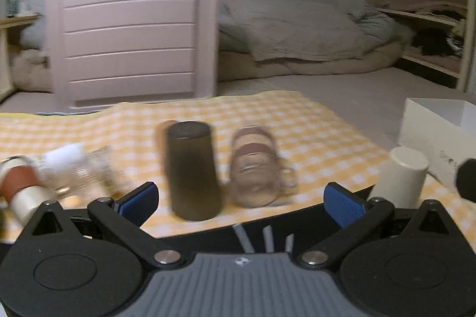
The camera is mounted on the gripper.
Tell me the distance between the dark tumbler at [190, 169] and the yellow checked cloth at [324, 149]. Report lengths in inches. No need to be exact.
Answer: ~11 inches
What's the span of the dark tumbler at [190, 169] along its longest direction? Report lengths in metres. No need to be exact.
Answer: ~0.13 metres
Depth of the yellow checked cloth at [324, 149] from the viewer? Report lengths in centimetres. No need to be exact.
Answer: ~47 centimetres
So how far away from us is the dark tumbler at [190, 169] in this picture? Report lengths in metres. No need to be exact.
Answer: ~0.29 metres
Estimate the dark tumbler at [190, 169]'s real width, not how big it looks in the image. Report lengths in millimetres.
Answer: ~60 millimetres
